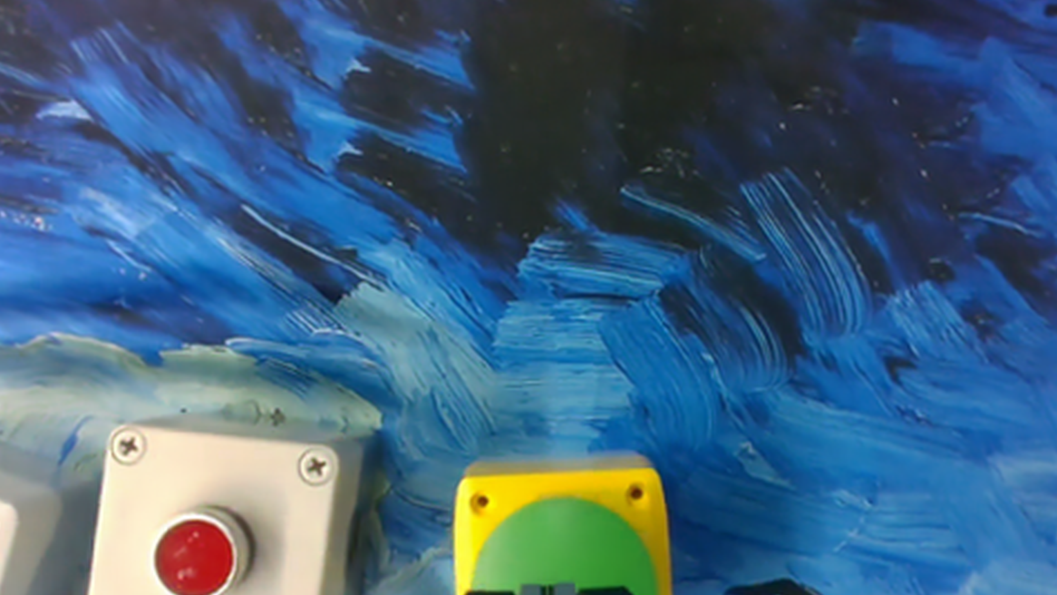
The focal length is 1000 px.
### How far is the red button @ (204, 549) from me, looking through this camera (millimeters)? Tell me briefly.
Along the camera's viewing axis, the red button @ (204, 549) is 309 mm out.

### Does a 66 mm opening suffice to grasp the red button @ (204, 549) across its width? Reply YES or NO.
YES

